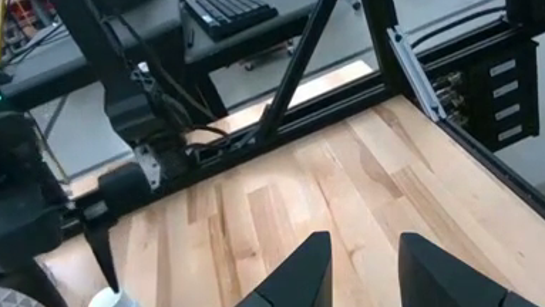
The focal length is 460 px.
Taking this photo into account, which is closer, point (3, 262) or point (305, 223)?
point (3, 262)

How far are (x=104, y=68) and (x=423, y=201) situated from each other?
1.407 ft

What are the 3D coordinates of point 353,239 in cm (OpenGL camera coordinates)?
(9.5, -10.0, -52.5)

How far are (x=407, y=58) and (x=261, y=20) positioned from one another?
2.807 feet

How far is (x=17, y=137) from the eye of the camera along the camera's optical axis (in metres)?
0.380

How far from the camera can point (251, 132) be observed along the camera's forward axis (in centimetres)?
77.1

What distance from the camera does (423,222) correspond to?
51.3 centimetres

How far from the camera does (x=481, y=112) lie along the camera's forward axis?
2.710ft

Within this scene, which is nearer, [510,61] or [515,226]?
[515,226]

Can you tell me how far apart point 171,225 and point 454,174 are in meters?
0.404

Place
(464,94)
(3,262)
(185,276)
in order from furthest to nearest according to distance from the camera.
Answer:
(464,94) → (185,276) → (3,262)

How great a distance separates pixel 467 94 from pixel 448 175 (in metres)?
0.300

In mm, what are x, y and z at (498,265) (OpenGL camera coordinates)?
(224, -110, -429)

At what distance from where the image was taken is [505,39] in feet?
2.418

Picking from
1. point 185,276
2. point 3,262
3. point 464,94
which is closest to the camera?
point 3,262

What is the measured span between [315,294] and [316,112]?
2.278ft

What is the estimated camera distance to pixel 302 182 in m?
0.661

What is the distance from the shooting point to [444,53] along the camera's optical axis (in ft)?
2.460

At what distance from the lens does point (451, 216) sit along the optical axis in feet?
1.652

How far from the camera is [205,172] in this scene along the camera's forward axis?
0.760 meters

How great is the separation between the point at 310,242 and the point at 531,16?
30.19 inches

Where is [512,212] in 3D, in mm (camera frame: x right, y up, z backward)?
(263, -64, -475)

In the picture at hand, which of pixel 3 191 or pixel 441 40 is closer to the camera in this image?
pixel 3 191
